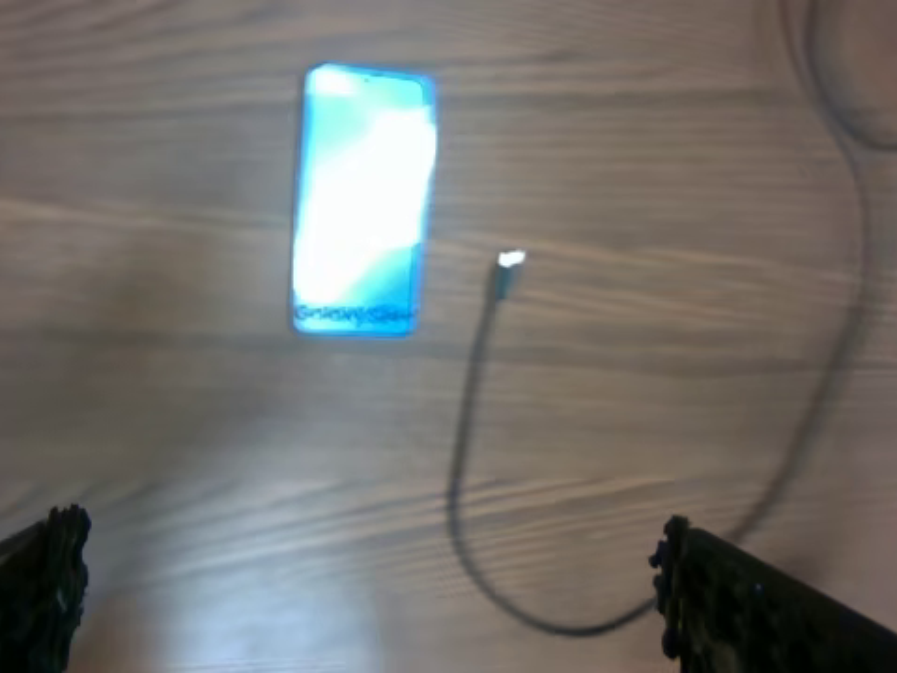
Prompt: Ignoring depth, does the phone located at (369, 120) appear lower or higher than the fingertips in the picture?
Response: higher

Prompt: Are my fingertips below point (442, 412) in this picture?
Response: yes

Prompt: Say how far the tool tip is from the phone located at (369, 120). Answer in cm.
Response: 31 cm

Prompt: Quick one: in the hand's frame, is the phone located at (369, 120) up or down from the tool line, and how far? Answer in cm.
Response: up 3 cm

